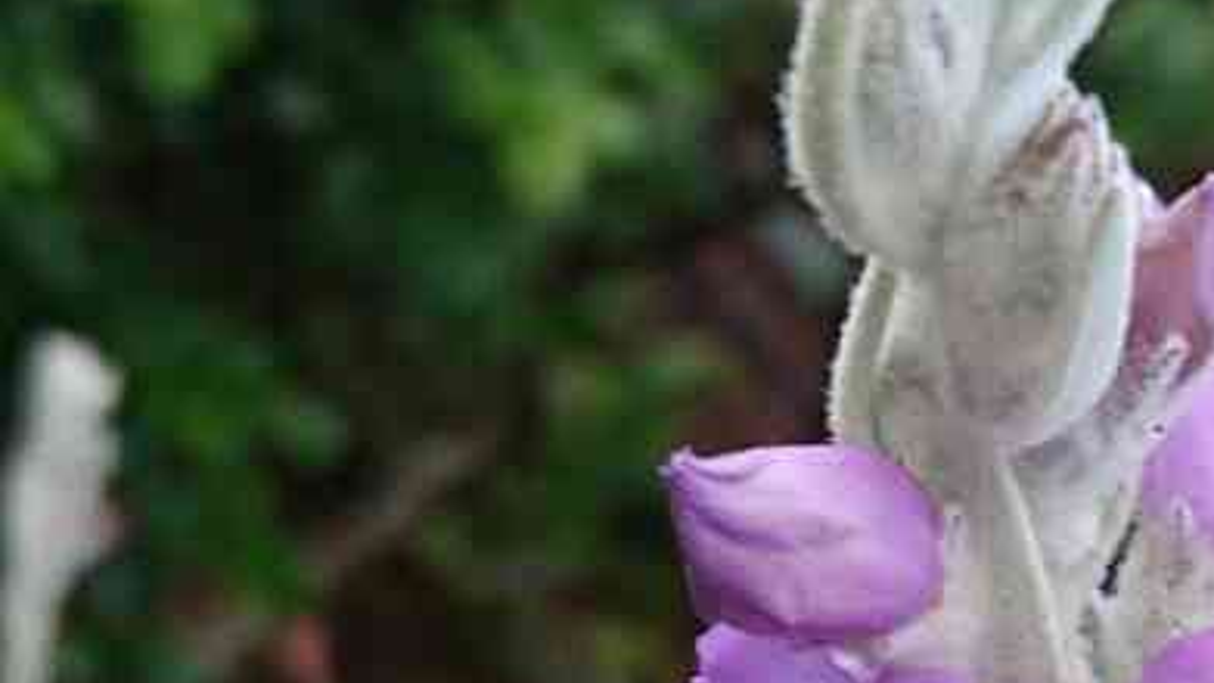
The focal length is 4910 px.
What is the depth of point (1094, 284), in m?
0.194
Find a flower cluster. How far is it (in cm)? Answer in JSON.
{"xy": [1023, 526], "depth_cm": 20.0}
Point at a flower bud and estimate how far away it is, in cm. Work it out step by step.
Location: (1041, 277)
Opposite edges: (1004, 445), (1078, 94)
Span in the image = √((1078 - 1004)² + (445 - 94)²) = 359 px
Real span ≈ 1.4 cm
Distance from the camera = focal length · real span / span in the image = 4910 · 1.4 / 359 = 19.1 cm
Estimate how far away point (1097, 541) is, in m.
0.208
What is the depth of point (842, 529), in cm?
19.6
